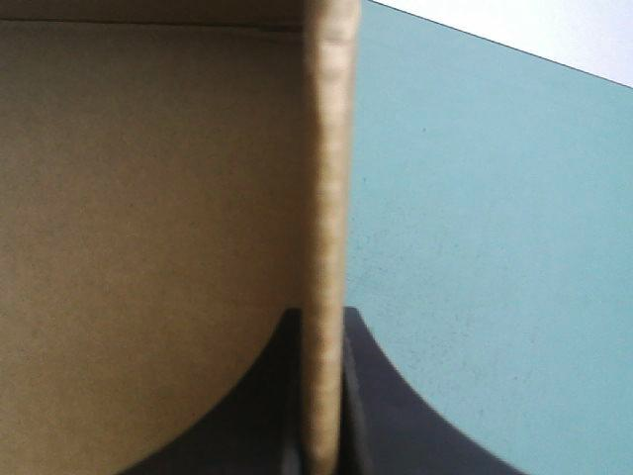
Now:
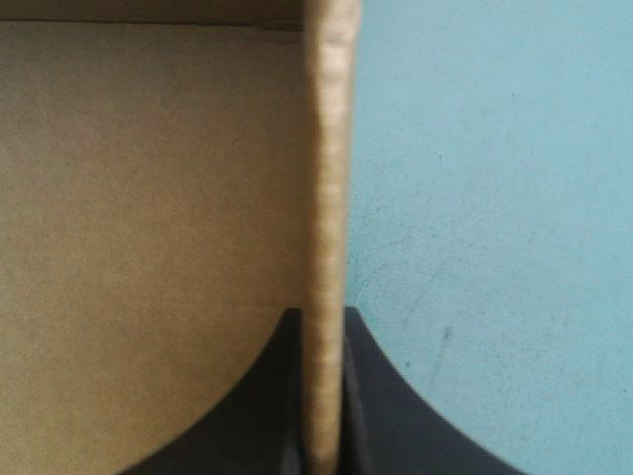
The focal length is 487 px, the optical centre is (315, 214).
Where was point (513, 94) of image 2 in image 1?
[422, 129]
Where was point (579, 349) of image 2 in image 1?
[478, 343]
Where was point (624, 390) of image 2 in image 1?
[515, 377]
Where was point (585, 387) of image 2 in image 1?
[483, 375]
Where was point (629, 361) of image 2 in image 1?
[518, 352]
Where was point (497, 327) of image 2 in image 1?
[411, 326]
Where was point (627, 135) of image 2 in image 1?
[512, 166]
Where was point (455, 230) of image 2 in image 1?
[376, 242]
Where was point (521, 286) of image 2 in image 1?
[431, 290]
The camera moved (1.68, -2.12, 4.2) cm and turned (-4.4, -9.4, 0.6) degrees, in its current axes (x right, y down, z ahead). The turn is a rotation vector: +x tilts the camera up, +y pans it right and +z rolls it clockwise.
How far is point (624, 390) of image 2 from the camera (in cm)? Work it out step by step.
In image 1: (515, 377)
Lens distortion: small
With the camera's turn undone = (515, 377) rotated by (4.4, 9.4, -0.6) degrees = (612, 346)
Shift in y = 346 - 390 = -44 px
Pixels from centre = 346 - 214 = 132 px
Depth = (focal length * move down - pixels from centre * move ahead) / shift = (487 * (-2.12) - 132 * 4.2) / (-44) = (-1032.44 - 554.4) / (-44) = -1586.84 / (-44) = 36.1 cm
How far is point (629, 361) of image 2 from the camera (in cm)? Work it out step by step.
In image 1: (518, 352)
Lens distortion: small
With the camera's turn undone = (518, 352) rotated by (4.4, 9.4, -0.6) degrees = (616, 320)
Shift in y = 320 - 361 = -41 px
Pixels from centre = 320 - 214 = 106 px
Depth = (focal length * move down - pixels from centre * move ahead) / shift = (487 * (-2.12) - 106 * 4.2) / (-41) = (-1032.44 - 445.2) / (-41) = -1477.64 / (-41) = 36.0 cm
